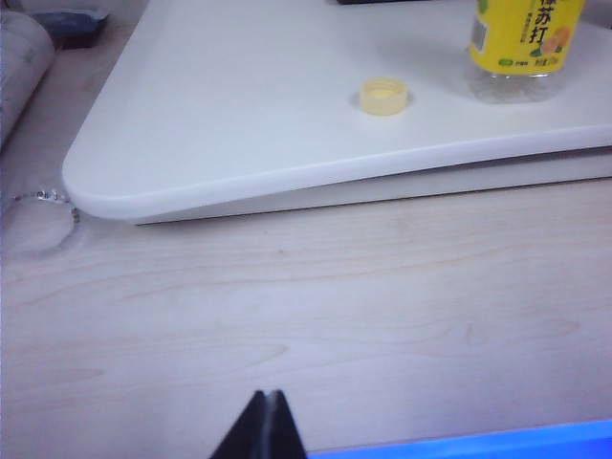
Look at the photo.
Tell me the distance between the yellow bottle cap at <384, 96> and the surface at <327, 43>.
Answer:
Approx. 12.4 cm
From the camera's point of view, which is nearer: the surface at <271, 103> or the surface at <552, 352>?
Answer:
The surface at <552, 352>
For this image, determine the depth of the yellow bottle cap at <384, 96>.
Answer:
Approx. 30.0 cm
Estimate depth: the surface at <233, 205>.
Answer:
Approx. 29.5 cm
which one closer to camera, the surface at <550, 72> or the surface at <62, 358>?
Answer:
The surface at <62, 358>
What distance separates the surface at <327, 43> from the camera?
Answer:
Approx. 39.1 cm
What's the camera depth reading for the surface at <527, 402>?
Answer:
Approx. 21.2 cm
